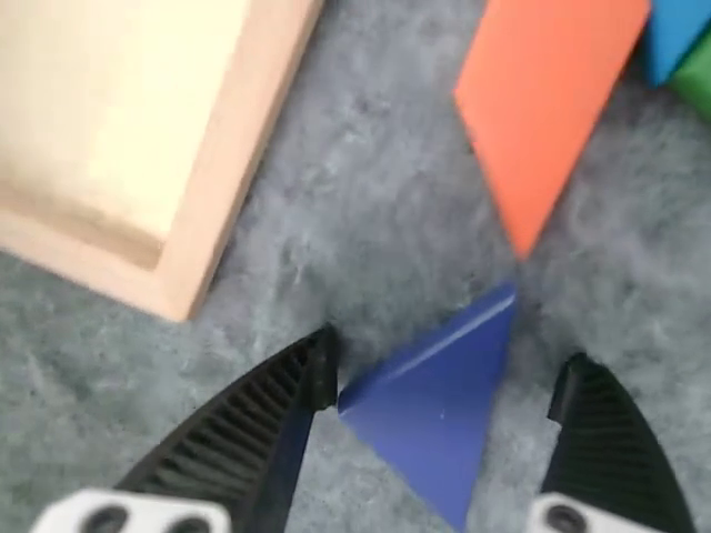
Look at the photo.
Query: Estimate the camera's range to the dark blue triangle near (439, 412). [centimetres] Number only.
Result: 11.1
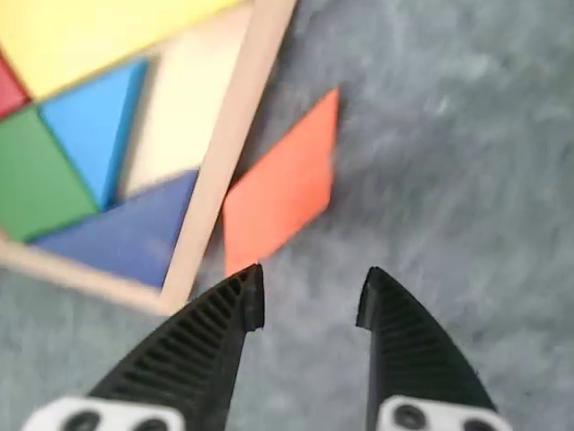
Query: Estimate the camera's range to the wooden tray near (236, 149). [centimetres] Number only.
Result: 12.7
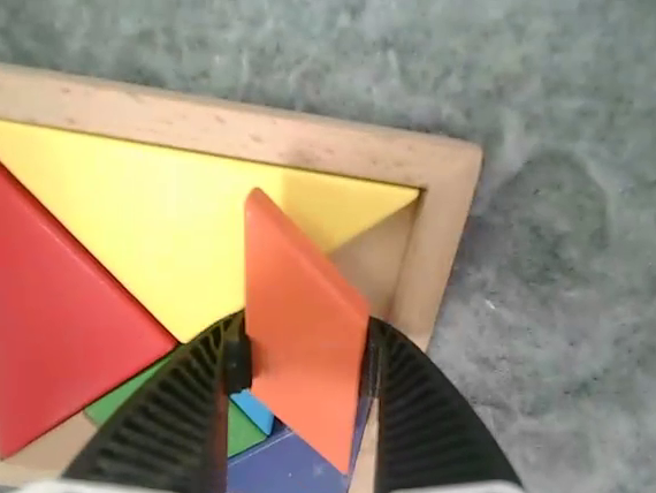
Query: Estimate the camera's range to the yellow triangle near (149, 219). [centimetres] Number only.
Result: 11.6
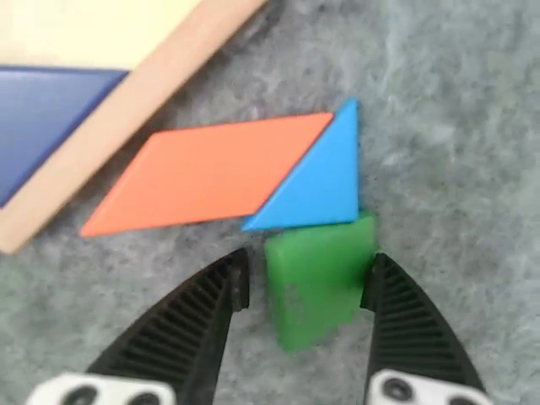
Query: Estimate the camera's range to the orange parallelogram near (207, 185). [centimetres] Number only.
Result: 10.3
